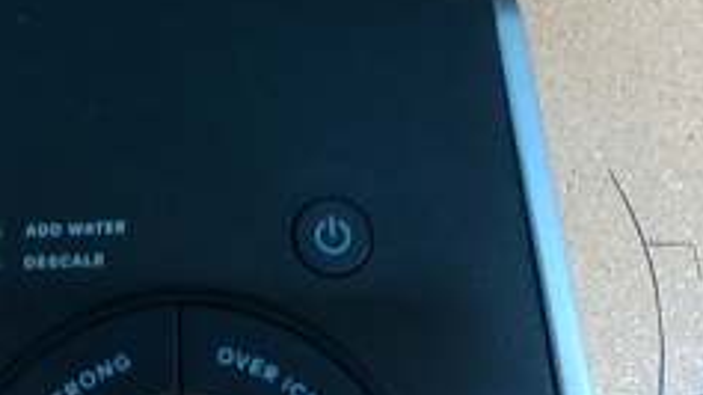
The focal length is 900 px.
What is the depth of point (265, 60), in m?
0.148
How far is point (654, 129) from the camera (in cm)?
48.0
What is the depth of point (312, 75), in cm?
14.7
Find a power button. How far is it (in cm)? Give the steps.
Position in the image: (330, 227)
Opposite edges: (295, 237), (369, 237)
Apparent span = 369 - 295 = 74 px
Actual span: about 1.1 cm
Depth = focal length * actual span / apparent span = 900 * 1.1 / 74 = 13.4 cm
